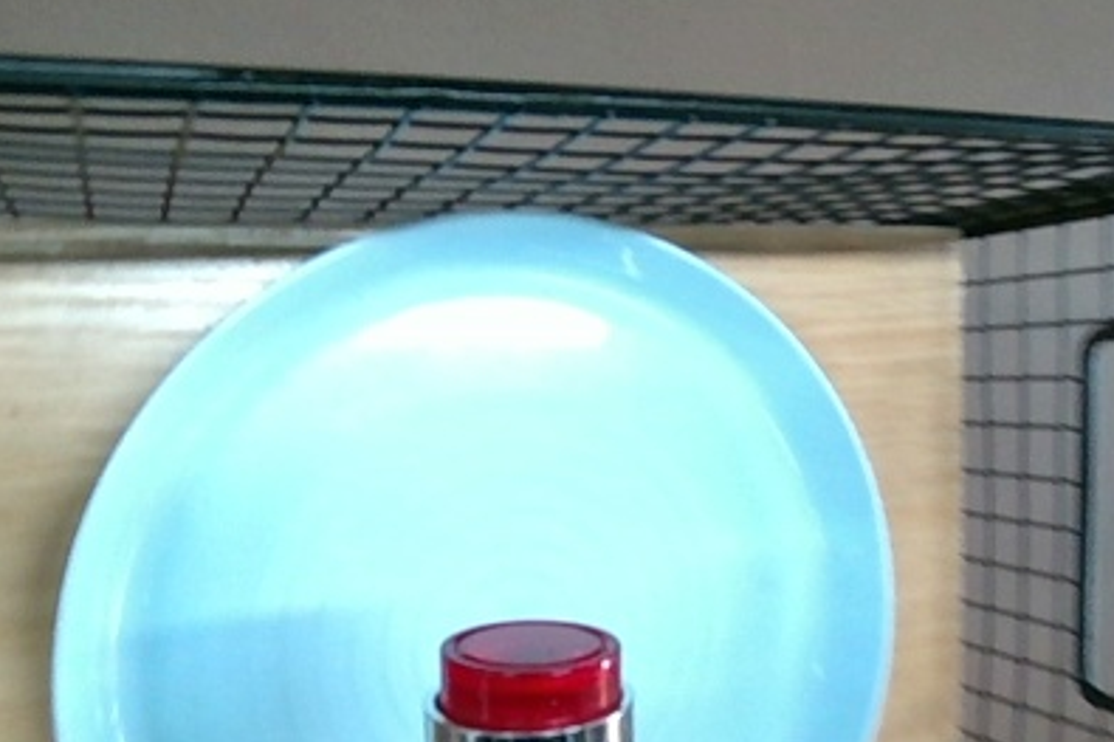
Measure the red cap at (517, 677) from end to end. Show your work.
Physical span: about 2.2 cm
Edges: (444, 677), (619, 677)
Span in pixels = 619 - 444 = 175 px
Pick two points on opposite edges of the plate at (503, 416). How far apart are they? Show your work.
Physical span: about 18.7 cm
Edges: (54, 642), (886, 550)
Span in pixels = sqrt((886 - 54)^2 + (642 - 550)^2) = 837 px
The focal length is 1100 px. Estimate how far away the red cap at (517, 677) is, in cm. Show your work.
Depth = focal length * physical span / span in pixels = 1100 * 2.2 / 175 = 13.8 cm
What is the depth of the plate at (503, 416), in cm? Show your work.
Depth = focal length * physical span / span in pixels = 1100 * 18.7 / 837 = 24.6 cm
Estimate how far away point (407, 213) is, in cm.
23.4
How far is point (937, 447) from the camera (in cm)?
32.7
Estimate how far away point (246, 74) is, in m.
0.146
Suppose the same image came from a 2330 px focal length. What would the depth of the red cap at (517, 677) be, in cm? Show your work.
Depth = focal length * physical span / span in pixels = 2330 * 2.2 / 175 = 29.3 cm
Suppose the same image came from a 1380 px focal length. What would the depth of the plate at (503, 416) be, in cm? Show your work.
Depth = focal length * physical span / span in pixels = 1380 * 18.7 / 837 = 30.8 cm
